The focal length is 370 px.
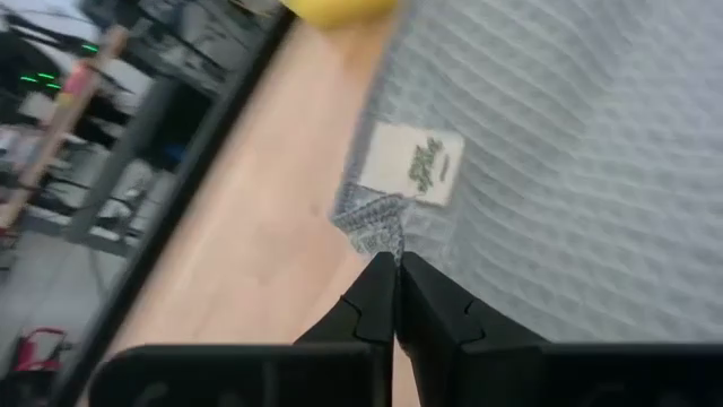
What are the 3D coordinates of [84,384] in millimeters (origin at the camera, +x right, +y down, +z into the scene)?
(-238, 151, 308)

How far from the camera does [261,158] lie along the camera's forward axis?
0.284m

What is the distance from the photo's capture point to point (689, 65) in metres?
0.117

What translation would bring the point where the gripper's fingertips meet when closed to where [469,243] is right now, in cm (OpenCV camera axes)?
(2.8, -0.6, 2.4)

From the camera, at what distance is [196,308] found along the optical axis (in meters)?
0.255

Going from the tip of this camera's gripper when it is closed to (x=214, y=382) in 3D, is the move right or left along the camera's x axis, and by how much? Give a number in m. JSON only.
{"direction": "left", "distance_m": 0.025}

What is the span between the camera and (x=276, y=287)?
0.209 metres

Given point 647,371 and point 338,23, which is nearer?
point 647,371

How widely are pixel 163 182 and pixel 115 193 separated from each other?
1.017ft

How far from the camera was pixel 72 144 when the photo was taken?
2350 millimetres

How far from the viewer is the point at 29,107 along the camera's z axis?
6.644ft

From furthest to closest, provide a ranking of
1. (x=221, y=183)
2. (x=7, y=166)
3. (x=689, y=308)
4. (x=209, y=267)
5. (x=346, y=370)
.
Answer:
(x=7, y=166)
(x=221, y=183)
(x=209, y=267)
(x=689, y=308)
(x=346, y=370)

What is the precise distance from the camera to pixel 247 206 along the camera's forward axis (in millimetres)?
266

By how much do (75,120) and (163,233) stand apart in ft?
7.863

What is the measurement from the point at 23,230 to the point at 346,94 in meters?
2.748

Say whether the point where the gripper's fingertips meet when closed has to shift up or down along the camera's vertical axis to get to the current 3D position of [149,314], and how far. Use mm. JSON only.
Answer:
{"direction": "down", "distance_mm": 69}

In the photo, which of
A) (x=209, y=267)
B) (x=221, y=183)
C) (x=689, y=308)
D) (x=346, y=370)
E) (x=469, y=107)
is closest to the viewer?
(x=346, y=370)

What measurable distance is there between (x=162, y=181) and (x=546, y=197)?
9.665ft

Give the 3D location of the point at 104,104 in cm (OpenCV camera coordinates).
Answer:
(-166.9, -65.7, 232.3)

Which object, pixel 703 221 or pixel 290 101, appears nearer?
pixel 703 221

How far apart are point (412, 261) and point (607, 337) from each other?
6.0 centimetres

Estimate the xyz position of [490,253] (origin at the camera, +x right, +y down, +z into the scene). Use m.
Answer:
(0.045, 0.016, 0.129)

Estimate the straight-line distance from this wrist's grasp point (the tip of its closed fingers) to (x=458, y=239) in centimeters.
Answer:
3.5

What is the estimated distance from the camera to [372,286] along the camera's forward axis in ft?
0.265

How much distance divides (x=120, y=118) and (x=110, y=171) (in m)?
0.386

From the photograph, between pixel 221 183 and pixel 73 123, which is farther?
pixel 73 123

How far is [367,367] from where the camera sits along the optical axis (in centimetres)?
3.5
